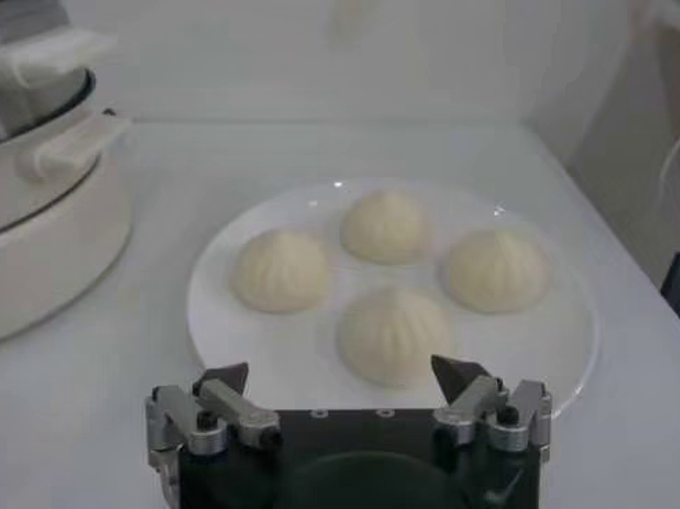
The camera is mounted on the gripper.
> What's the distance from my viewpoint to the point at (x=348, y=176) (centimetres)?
57.9 centimetres
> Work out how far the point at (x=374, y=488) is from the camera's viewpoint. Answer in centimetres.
12.5 centimetres
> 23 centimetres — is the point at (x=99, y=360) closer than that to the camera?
no
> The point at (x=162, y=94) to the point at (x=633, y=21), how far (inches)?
25.2 inches
